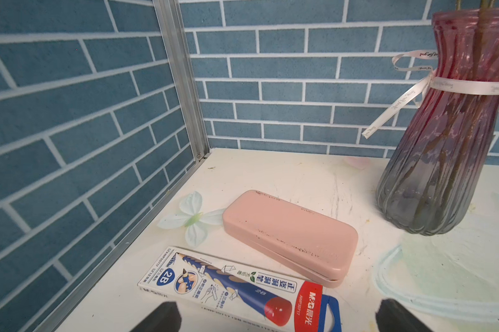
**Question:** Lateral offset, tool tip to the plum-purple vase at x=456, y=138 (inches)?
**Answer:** right: 6.9 inches

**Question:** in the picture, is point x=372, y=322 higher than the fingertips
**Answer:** no

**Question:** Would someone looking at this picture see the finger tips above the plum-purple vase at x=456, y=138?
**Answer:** no

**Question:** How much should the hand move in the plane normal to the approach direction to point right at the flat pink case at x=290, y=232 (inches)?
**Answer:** right: 0.6 inches; down: 2.7 inches

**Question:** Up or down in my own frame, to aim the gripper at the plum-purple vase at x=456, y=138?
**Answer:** up

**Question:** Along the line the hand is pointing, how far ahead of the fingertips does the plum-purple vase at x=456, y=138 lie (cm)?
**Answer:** 14.0 centimetres

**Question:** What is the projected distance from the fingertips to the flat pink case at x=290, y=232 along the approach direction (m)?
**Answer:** 0.130 metres

